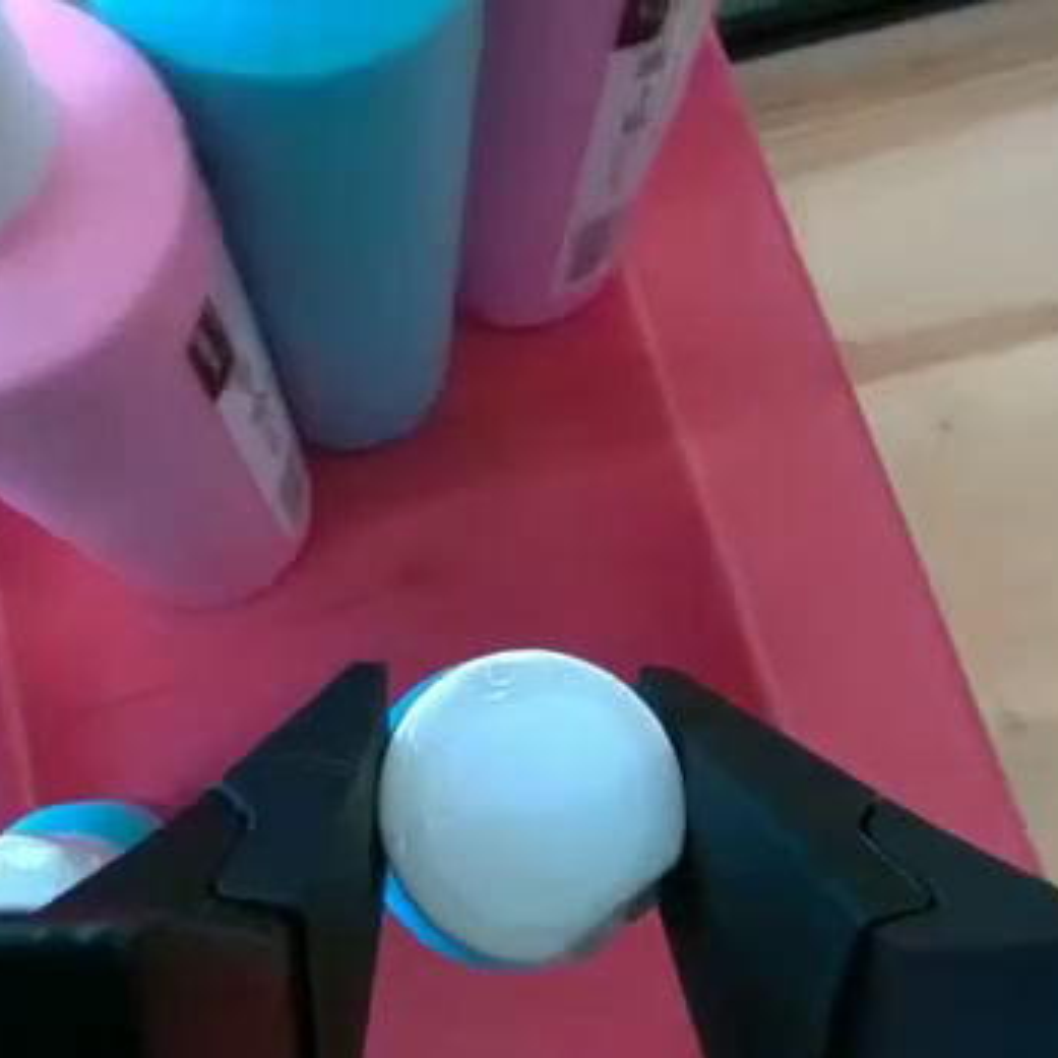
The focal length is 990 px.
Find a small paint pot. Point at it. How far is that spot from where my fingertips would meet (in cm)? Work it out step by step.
Where the fingertips would meet: pixel (515, 729), depth ~ 11.0 cm
Small paint pot: pixel (525, 809), depth ~ 8.6 cm
Ahead = object depth - fingertip depth = 8.6 - 11.0 = -2.4 cm
Right of the fingertips ~ -0.1 cm
Down from the fingertips ~ 0.3 cm
Total distance = sqrt(ahead**2 + right**2 + down**2) = sqrt((-2.4)**2 + (-0.1)**2 + 0.3**2) = 2.4 cm
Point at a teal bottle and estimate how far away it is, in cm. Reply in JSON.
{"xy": [324, 184], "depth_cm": 12.5}
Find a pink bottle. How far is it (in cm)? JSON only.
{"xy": [50, 336], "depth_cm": 9.8}
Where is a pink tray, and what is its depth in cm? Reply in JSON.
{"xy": [724, 397], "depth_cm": 22.5}
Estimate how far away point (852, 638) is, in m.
0.189
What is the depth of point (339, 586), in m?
0.229
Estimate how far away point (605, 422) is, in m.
0.238
